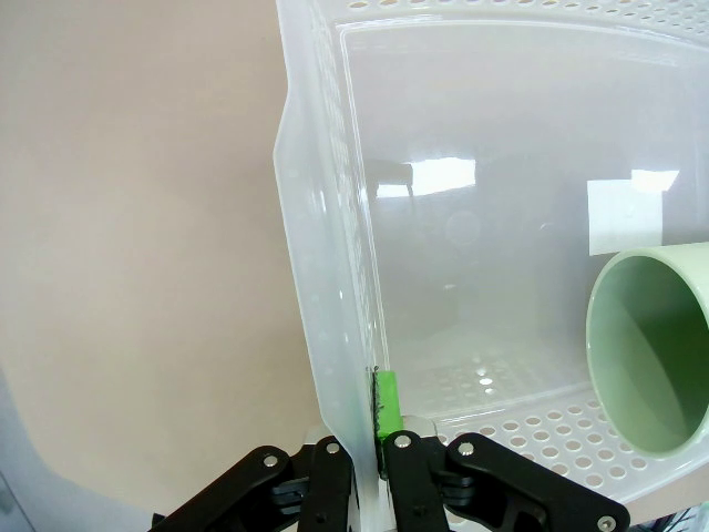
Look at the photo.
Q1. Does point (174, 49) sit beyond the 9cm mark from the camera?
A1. yep

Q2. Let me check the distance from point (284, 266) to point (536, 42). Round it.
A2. The estimated distance from point (536, 42) to point (284, 266) is 18cm.

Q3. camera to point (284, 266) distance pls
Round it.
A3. Seen from the camera, point (284, 266) lies at a depth of 22cm.

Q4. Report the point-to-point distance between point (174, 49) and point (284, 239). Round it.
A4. Straight-line distance, point (174, 49) to point (284, 239): 14cm.

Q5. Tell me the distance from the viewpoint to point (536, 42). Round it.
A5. Point (536, 42) appears at a camera distance of 17cm.

